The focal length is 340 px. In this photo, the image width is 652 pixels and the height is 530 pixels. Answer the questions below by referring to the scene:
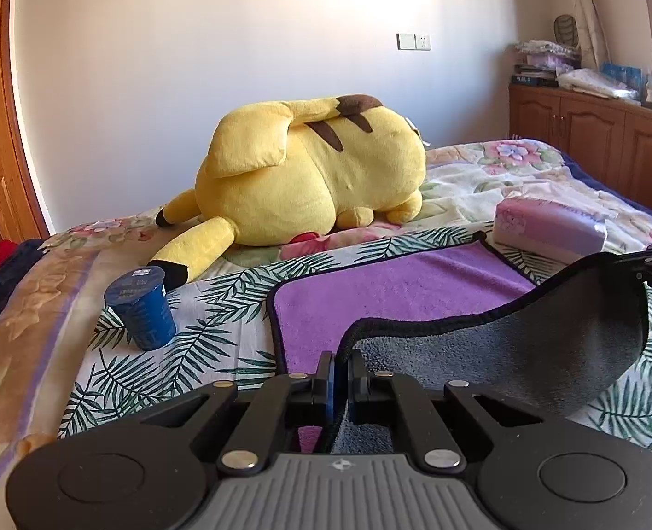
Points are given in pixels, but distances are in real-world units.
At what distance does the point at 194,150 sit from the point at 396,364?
4.655ft

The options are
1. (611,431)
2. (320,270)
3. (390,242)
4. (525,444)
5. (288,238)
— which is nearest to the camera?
(525,444)

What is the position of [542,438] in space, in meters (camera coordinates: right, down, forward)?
(0.047, 0.038, 0.057)

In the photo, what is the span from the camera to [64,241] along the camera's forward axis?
566 millimetres

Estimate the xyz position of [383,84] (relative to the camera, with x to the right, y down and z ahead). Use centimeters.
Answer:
(24.7, -80.7, 136.3)

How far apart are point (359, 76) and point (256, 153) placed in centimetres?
114.6

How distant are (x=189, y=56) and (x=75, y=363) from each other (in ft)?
4.266

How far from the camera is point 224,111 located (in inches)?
50.36

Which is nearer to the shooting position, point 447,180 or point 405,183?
point 405,183

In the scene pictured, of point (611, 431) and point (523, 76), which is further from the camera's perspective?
point (523, 76)

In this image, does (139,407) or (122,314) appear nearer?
(139,407)

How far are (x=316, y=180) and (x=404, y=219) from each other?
0.164 m

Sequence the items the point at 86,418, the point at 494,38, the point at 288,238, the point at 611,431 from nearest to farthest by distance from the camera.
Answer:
the point at 611,431, the point at 86,418, the point at 288,238, the point at 494,38

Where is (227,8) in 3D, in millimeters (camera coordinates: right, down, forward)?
(-415, -1047, 1066)

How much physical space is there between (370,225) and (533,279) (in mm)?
271

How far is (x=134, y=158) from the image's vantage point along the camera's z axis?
1.266 metres

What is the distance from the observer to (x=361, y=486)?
0.167ft

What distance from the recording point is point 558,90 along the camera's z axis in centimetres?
113.1

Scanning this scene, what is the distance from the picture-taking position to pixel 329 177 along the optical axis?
49.6 cm

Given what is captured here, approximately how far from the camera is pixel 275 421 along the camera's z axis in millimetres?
73

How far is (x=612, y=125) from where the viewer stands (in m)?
0.907

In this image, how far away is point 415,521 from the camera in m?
0.041

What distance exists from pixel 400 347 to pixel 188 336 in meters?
0.234
